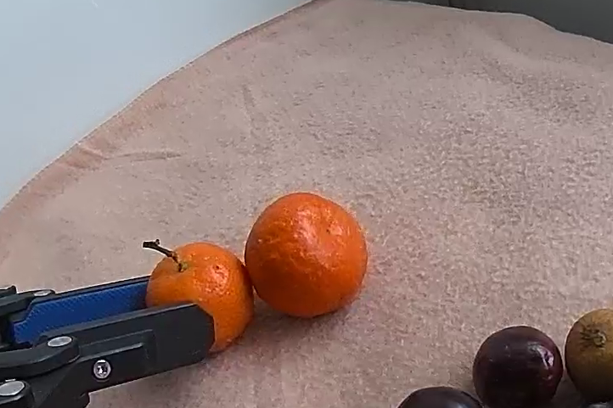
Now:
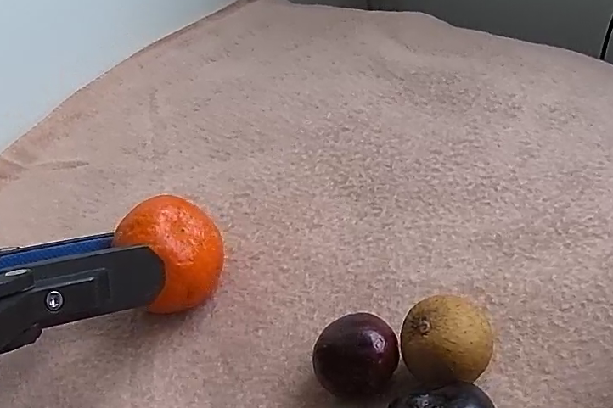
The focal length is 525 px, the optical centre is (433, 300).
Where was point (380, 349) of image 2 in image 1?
[550, 363]
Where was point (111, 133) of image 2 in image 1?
[204, 125]
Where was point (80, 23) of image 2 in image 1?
[164, 11]
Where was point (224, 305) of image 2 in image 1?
[358, 313]
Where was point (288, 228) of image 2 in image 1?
[421, 233]
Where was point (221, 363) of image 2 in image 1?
[361, 374]
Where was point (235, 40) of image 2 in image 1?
[330, 34]
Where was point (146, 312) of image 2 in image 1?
[267, 316]
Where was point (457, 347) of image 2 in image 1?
out of view
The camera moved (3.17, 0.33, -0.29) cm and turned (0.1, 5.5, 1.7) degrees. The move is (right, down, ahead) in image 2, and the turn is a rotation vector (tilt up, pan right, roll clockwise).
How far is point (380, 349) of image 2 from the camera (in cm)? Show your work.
In image 1: (550, 363)
Lens distortion: small
Without the rotation = (550, 363) rotated by (-0.1, -5.5, -1.7) degrees = (500, 360)
Parallax in x = 500 - 380 = 120 px
Pixels from centre = 500 - 433 = 67 px
Depth = (focal length * move right - pixels from centre * move ahead) / parallax = (525 * 3.17 - 67 * (-0.29)) / 120 = (1664.25 - (-19.43)) / 120 = 1683.68 / 120 = 14.0 cm
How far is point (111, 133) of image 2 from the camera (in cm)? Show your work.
In image 1: (204, 125)
Lens distortion: too large to triangulate
Depth by eye ~ 25.6 cm
